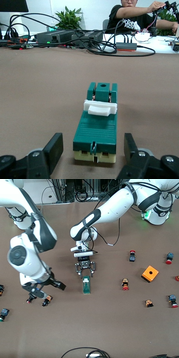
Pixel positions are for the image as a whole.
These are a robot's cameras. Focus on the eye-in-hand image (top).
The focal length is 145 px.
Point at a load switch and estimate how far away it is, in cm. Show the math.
Pixel: (96, 125)
Opposite edges: (79, 121), (116, 123)
Span in the image = √((116 − 79)² + (123 − 121)²) = 37 px
True span ≈ 4.2 cm
Distance from the camera = focal length × true span ÷ span in the image = 145 × 4.2 ÷ 37 = 16.5 cm
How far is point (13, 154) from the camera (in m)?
0.159
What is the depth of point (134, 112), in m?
0.233
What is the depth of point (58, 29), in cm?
84.1
